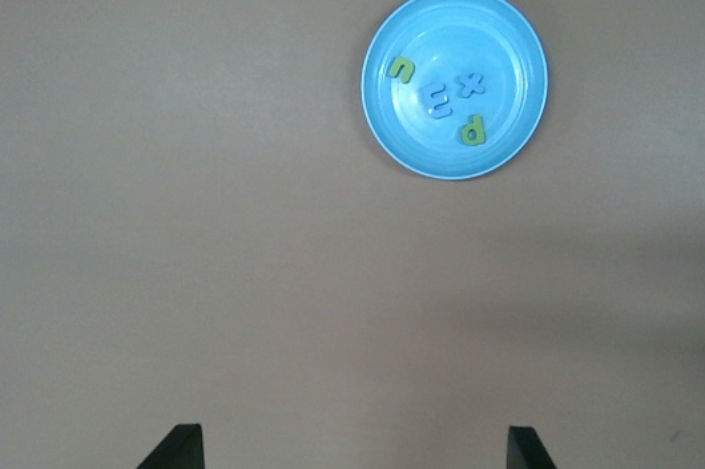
the blue plate located at (x=455, y=75) physical width: 19.8 centimetres.
